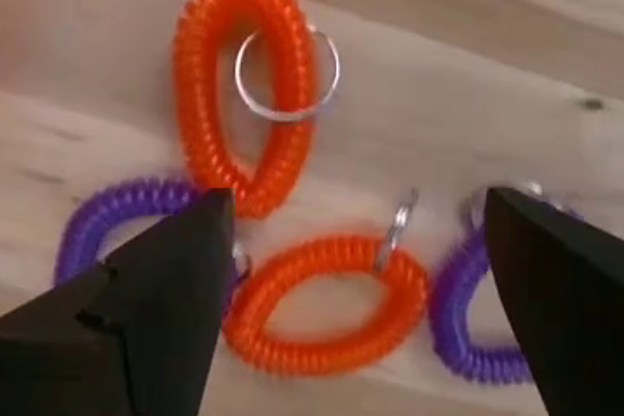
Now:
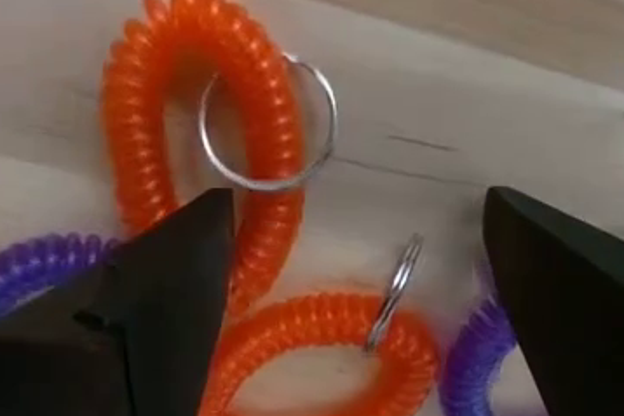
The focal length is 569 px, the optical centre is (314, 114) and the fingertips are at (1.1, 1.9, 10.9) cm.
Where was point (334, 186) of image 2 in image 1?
[348, 150]
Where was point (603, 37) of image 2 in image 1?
[558, 44]
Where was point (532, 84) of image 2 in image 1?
[504, 78]
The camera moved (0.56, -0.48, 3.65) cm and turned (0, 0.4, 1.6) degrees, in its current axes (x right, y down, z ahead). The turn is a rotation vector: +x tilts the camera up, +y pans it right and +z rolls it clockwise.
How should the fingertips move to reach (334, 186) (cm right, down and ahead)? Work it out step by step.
Same point in image 1: (348, 150)
Lens distortion: small
Without the rotation = (348, 150) rotated by (0, -0.4, -1.6) degrees = (345, 149)
Disparity in y = 149 - 186 = -37 px
Pixels from centre = 149 - 114 = 35 px
Depth = (focal length * move down - pixels from centre * move ahead) / disparity = (569 * (-0.48) - 35 * 3.65) / (-37) = (-273.12 - 127.75) / (-37) = -400.87 / (-37) = 10.8 cm
Right of the camera = (x - centre x) * depth / focal length = (334 - 314) * 10.8 / 569 = 0.4 cm
Down from the camera = (y - centre y) * depth / focal length = (186 - 114) * 10.8 / 569 = 1.4 cm
From the fingertips = (right, down, depth) - fingertips = (0.4, 1.4, 10.8) - (1.1, 1.9, 10.9) = (-0.7, -0.5, -0.1) cm
Between the fingers? yes
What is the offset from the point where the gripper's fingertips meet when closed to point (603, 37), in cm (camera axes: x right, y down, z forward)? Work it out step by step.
Same point in image 1: (558, 44)
Lens distortion: small
Without the rotation = (558, 44) rotated by (0, -0.4, -1.6) degrees = (551, 37)
Disparity in x = 551 - 603 = -52 px
Pixels from centre = 551 - 314 = 237 px
Depth = (focal length * move right - pixels from centre * move ahead) / disparity = (569 * 0.56 - 237 * 3.65) / (-52) = (318.64 - 865.05) / (-52) = -546.41 / (-52) = 10.5 cm
Right of the camera = (x - centre x) * depth / focal length = (603 - 314) * 10.5 / 569 = 5.3 cm
Down from the camera = (y - centre y) * depth / focal length = (37 - 114) * 10.5 / 569 = -1.4 cm
From the fingertips = (right, down, depth) - fingertips = (5.3, -1.4, 10.5) - (1.1, 1.9, 10.9) = (4.2, -3.3, -0.4) cm
Between the fingers? no
